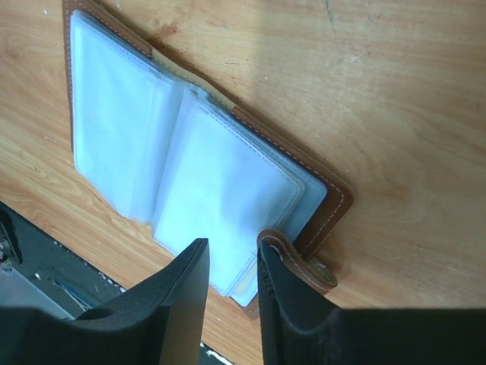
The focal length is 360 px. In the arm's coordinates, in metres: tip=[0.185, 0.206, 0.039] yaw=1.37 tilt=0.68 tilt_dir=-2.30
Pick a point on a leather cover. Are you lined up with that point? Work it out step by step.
Leather cover: pixel (298, 251)
Spot straight below the gripper: (249, 231)
Error right in the picture ~ 0.022 m
Error up in the picture ~ -0.005 m
Picture right, in the arm's axes = (cos(yaw), sin(yaw)) = (cos(1.37), sin(1.37)) = (0.199, 0.980)
Picture up, in the arm's axes = (-sin(yaw), cos(yaw)) = (-0.980, 0.199)
Move = error right * picture right + error up * picture up = 0.022 * (0.199, 0.980) + (-0.005) * (-0.980, 0.199) = (0.009, 0.021) m
Target = tip + move = (0.185, 0.206) + (0.009, 0.021) = (0.194, 0.227) m
Distance to move = sqrt(0.009**2 + 0.021**2) = 0.023 m
Lined up (within 0.02 m)? 0.023 >= 0.02, so no
